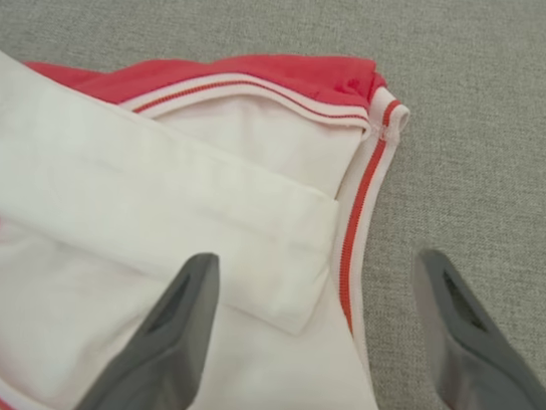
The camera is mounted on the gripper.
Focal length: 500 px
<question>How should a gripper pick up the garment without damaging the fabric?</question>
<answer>Pinch it gently and lift slowly</answer>
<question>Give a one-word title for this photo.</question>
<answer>Laundry</answer>
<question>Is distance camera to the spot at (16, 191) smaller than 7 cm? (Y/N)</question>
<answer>N.</answer>
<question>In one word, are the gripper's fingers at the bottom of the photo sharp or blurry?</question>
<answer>Blurry</answer>
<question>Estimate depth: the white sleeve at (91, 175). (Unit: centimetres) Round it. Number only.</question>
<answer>16</answer>
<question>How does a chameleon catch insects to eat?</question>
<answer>It shoots out its long, sticky tongue to grab them.</answer>
